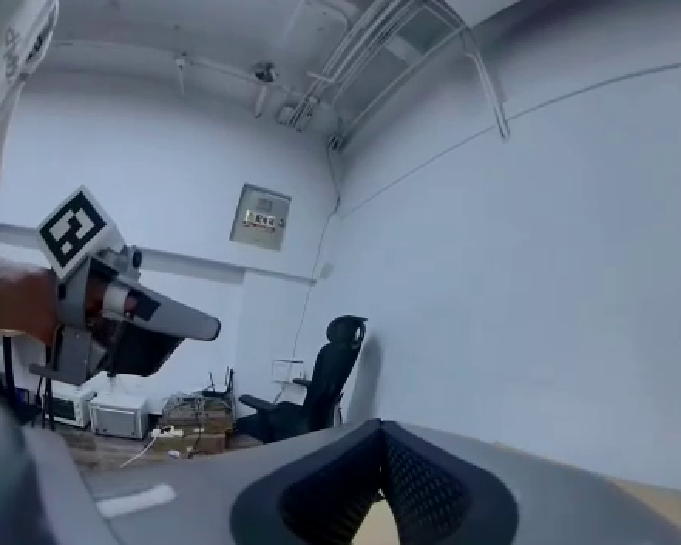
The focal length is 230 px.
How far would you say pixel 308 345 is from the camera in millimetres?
2054

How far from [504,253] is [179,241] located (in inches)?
84.30

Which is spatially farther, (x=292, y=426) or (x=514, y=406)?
(x=292, y=426)

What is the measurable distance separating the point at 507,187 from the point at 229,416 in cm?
225.7

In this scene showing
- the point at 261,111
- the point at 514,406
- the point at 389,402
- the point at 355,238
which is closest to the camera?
the point at 514,406

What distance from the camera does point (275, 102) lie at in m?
2.03

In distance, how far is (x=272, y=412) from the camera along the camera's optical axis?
3.533 feet

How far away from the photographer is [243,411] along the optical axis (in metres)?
1.73

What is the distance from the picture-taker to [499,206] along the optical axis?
0.82 metres

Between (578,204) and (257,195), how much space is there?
2184 mm

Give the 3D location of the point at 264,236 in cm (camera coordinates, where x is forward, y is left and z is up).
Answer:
(205.7, 65.6, 31.4)

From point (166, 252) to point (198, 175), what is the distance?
0.68m

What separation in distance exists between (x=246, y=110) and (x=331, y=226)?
143.5cm

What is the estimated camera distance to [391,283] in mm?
1334

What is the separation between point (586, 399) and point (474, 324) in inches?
18.62

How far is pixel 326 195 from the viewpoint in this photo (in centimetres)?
232.5

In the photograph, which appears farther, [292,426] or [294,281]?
[294,281]

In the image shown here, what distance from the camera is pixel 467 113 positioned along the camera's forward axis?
1070 mm

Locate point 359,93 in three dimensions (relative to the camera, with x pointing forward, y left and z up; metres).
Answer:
(1.893, -0.111, 1.605)

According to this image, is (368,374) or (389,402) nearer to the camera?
(389,402)

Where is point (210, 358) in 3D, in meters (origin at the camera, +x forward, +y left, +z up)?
(1.780, 1.095, -0.675)

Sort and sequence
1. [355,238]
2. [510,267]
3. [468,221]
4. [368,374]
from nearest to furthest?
1. [510,267]
2. [468,221]
3. [368,374]
4. [355,238]

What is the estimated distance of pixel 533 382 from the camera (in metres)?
0.54
